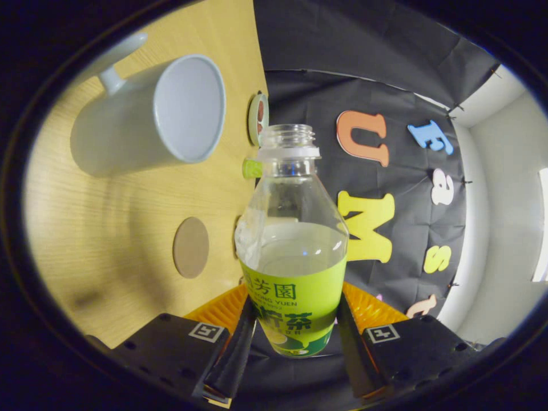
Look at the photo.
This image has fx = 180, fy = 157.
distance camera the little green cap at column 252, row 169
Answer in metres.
~0.507 m
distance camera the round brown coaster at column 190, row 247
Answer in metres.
~0.266 m
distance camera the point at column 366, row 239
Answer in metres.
~0.726 m
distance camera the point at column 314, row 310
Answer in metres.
~0.088 m
